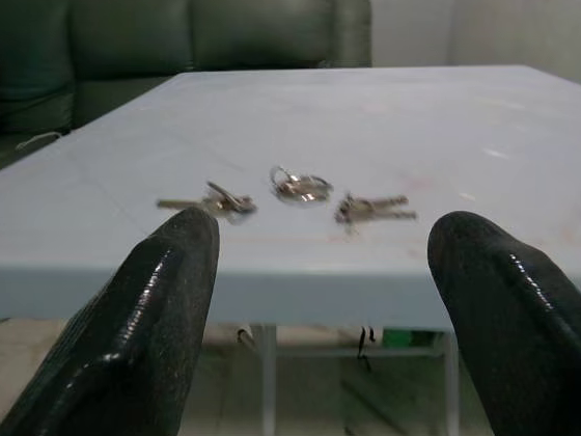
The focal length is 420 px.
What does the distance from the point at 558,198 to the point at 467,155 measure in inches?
4.36

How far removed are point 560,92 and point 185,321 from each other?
2.692 ft

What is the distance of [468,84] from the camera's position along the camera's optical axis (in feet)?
2.493

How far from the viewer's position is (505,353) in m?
0.071

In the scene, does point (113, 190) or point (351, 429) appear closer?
point (113, 190)

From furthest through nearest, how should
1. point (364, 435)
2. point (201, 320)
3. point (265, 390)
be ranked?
point (364, 435), point (265, 390), point (201, 320)

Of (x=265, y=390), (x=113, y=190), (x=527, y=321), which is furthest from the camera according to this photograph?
(x=265, y=390)

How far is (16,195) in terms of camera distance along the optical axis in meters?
0.353

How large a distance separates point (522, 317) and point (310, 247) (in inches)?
8.24

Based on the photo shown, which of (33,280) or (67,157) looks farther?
(67,157)

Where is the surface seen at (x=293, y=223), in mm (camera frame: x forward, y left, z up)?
(303, -1, -4)

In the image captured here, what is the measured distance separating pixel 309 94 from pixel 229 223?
463 mm

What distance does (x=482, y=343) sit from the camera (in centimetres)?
7.9

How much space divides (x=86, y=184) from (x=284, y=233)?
7.77 inches

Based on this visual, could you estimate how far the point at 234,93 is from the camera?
2.401 ft

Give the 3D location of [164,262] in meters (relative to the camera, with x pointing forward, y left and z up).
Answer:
(0.072, 0.021, -0.007)

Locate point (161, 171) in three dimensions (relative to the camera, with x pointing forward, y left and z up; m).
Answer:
(0.396, 0.121, 0.043)

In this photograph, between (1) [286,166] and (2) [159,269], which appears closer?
(2) [159,269]

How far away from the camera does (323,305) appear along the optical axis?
260 mm

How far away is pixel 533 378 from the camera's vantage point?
6.4 centimetres

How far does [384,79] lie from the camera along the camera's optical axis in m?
0.806

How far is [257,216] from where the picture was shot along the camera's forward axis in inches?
12.32
